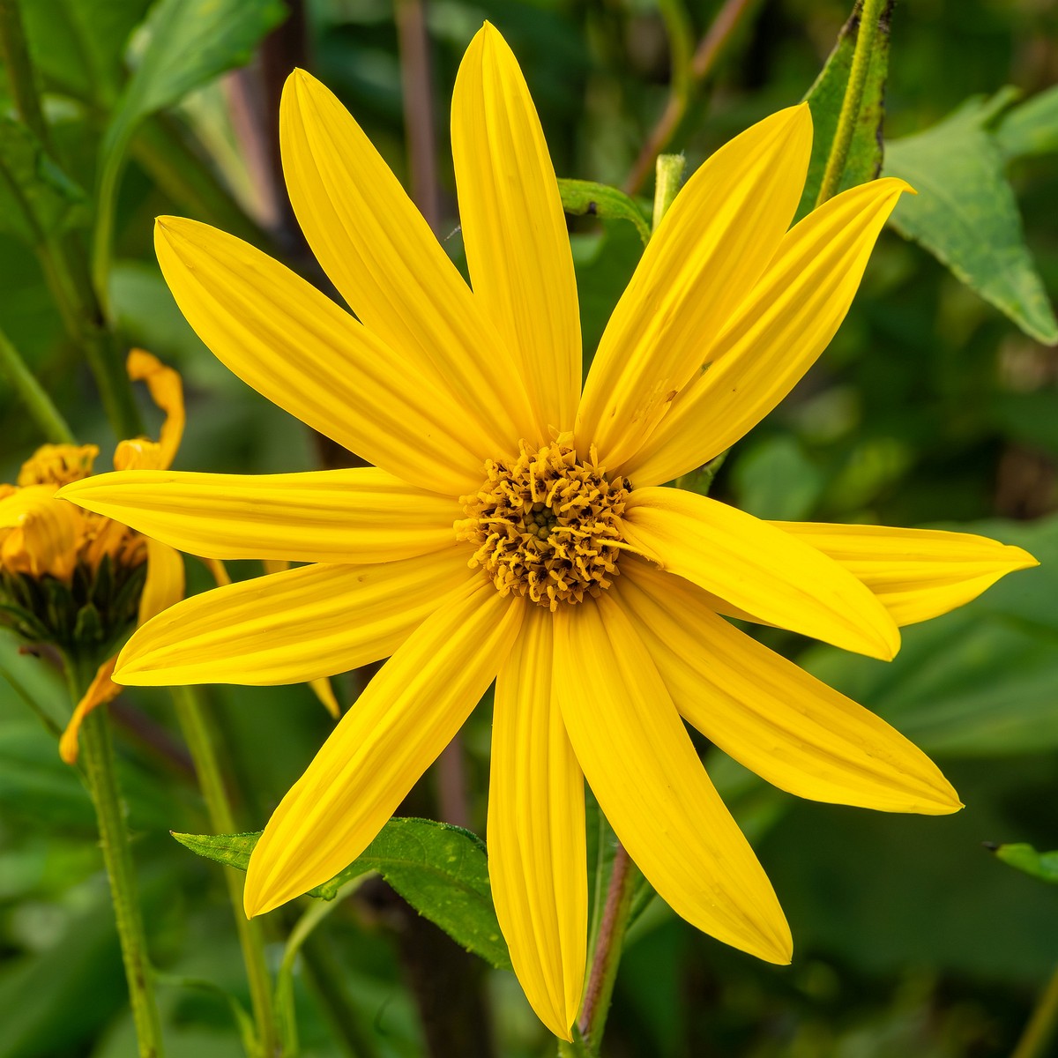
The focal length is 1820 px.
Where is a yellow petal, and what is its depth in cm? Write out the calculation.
Position in the image: (539, 830)
Endpoints: (529, 608), (555, 1033)
Span in pixels = √((555 − 529)² + (1033 − 608)²) = 426 px
Physical span ≈ 3.7 cm
Distance from the camera = focal length × physical span / span in pixels = 1820 × 3.7 / 426 = 15.8 cm
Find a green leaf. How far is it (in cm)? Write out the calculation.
Position in the image: (411, 873)
Endpoints: (173, 835), (490, 895)
Span in pixels = √((490 − 173)² + (895 − 835)²) = 323 px
Physical span ≈ 2.9 cm
Distance from the camera = focal length × physical span / span in pixels = 1820 × 2.9 / 323 = 16.3 cm
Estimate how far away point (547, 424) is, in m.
0.17
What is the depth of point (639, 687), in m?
0.16
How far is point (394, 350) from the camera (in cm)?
16.5
